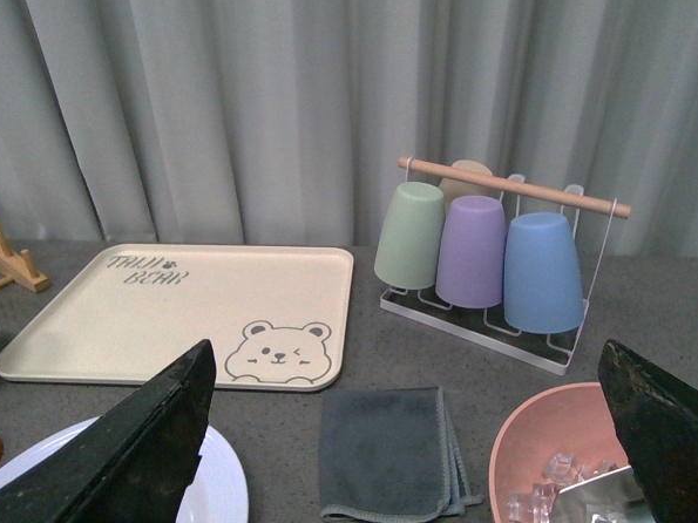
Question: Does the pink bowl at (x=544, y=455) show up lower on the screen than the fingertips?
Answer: yes

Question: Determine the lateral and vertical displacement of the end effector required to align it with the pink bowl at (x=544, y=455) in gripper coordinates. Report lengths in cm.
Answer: right 13.6 cm, then down 25.1 cm

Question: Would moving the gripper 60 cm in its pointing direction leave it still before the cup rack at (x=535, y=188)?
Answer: no

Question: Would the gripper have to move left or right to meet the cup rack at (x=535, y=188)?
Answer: right

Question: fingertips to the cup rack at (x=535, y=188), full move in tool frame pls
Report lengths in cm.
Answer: right 17.7 cm, then down 12.3 cm, then forward 38.3 cm

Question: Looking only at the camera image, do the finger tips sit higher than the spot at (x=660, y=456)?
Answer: yes

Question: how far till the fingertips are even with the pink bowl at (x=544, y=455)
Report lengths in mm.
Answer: 156 mm

